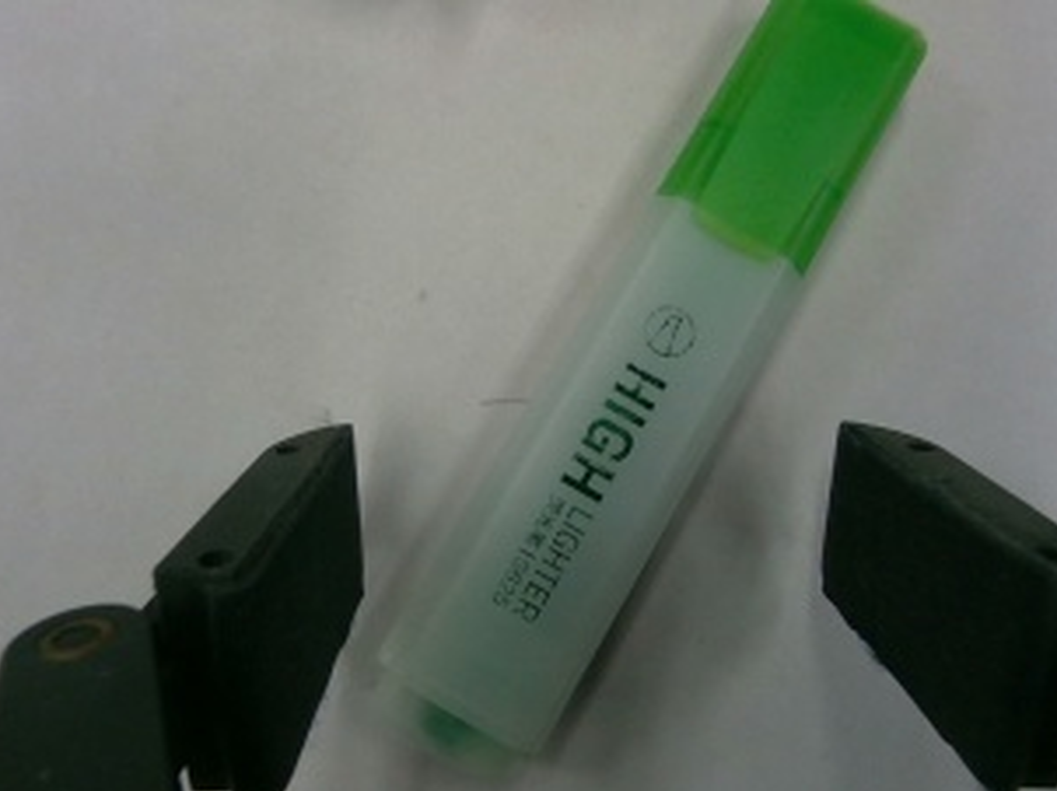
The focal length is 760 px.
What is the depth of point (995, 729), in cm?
6.9
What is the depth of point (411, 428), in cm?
11.5
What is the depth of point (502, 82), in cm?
12.0
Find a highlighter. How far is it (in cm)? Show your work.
Location: (558, 533)
Edges: (581, 334), (727, 418)
Apparent span = √((727 - 581)² + (418 - 334)²) = 168 px
Physical span ≈ 2.3 cm
Depth = focal length × physical span / apparent span = 760 × 2.3 / 168 = 10.4 cm
